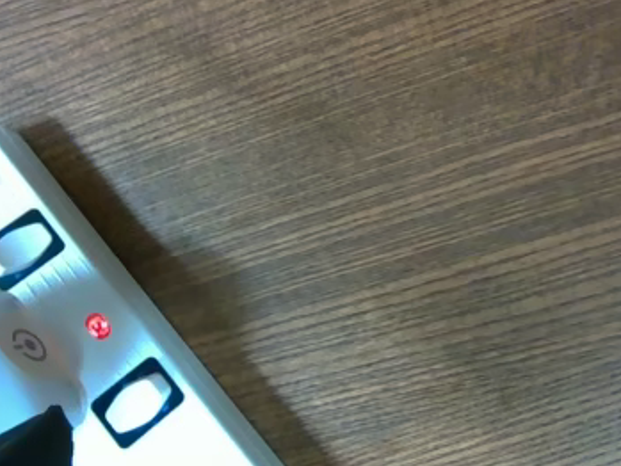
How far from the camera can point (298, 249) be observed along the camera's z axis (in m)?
0.174

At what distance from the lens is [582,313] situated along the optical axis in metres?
0.159

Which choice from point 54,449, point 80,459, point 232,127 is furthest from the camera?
point 232,127

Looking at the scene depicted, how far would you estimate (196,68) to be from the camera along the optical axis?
180 mm

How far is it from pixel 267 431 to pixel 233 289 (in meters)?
0.044

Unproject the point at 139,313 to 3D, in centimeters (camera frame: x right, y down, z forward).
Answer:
(-4.8, 2.3, 16.6)

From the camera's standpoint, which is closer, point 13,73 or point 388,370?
point 388,370

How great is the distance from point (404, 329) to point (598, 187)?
0.069 m

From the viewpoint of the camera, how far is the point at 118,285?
169 millimetres

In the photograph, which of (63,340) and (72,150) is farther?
(72,150)

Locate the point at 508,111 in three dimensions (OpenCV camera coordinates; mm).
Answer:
(57, -35, 163)

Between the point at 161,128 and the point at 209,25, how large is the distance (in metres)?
0.035

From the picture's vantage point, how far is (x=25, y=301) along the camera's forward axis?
162 mm

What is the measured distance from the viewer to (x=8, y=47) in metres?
0.191

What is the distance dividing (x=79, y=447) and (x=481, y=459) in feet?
0.364

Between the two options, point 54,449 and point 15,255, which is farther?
point 15,255

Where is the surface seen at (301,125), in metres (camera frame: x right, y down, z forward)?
(-0.002, -0.032, 0.174)

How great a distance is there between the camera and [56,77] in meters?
0.188

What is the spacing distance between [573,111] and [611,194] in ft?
0.086

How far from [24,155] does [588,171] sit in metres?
0.166

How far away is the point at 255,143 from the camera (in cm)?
17.6

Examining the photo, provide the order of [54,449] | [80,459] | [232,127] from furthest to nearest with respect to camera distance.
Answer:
1. [232,127]
2. [80,459]
3. [54,449]

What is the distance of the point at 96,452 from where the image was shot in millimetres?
156
